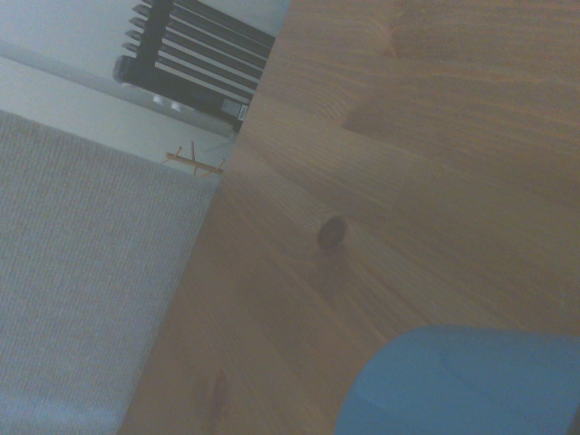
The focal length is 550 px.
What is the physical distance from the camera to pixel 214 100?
1.591 metres

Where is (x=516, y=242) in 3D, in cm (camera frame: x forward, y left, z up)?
(21.6, -8.9, -0.7)

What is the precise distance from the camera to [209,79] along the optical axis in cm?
157.1

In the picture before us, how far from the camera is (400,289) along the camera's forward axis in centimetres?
26.3

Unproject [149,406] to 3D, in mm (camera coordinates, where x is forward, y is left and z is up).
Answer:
(486, 121, -161)

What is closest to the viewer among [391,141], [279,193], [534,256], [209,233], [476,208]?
[534,256]

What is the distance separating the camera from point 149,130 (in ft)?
6.685

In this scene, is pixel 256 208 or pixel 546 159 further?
pixel 256 208

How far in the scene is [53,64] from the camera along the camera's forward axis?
1.829 m

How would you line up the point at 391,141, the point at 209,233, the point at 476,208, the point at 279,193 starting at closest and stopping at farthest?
the point at 476,208 → the point at 391,141 → the point at 279,193 → the point at 209,233

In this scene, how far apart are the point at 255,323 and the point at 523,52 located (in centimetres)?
22.9

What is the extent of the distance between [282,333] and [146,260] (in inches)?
8.55

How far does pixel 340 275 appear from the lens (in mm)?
304

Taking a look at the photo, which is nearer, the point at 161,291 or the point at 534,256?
the point at 534,256

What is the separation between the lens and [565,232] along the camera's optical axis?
20.0 centimetres

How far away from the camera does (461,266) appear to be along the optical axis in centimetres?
23.5

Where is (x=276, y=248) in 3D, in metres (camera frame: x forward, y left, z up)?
(0.371, 0.007, -0.017)

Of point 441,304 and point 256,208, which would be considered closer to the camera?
point 441,304

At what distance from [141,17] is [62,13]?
368 mm

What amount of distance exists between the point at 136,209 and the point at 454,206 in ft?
1.071

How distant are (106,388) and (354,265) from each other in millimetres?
337

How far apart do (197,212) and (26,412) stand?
24.0 centimetres

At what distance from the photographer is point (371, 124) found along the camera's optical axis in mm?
318
